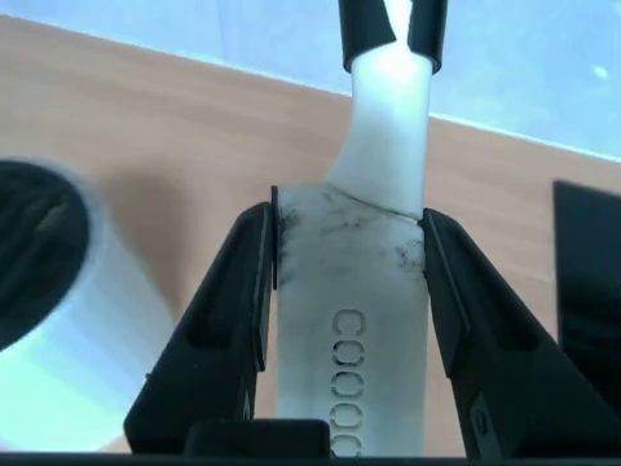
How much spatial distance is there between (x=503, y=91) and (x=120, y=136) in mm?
536

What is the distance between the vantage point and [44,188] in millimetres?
269

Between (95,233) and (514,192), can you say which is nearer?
(95,233)

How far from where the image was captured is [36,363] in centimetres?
23.3

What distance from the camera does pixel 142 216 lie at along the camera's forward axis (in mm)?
523

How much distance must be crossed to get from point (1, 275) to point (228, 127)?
0.425 metres

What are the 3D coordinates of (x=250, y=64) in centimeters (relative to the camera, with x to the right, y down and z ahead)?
(-9.3, -26.2, 65.6)

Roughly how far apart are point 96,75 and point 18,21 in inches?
8.24

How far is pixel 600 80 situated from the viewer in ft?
1.703

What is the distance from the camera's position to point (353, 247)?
0.126 metres

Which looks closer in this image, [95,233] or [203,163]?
[95,233]

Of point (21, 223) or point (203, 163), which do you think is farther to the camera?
point (203, 163)

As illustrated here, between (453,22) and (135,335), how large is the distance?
49.1 centimetres

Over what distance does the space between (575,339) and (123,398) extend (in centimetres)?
46.4

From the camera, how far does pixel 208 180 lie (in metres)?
0.563

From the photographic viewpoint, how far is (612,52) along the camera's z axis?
0.490 m

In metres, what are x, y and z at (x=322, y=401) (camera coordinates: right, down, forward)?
(0.004, 0.049, 0.122)

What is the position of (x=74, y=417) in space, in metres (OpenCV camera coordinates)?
(-0.157, 0.122, 0.281)

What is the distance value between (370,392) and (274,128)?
0.539 meters

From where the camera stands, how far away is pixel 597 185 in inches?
23.12

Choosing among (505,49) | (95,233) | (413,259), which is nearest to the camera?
(413,259)

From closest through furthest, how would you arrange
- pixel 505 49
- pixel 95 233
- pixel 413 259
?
1. pixel 413 259
2. pixel 95 233
3. pixel 505 49

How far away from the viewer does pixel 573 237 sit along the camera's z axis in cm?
54.3
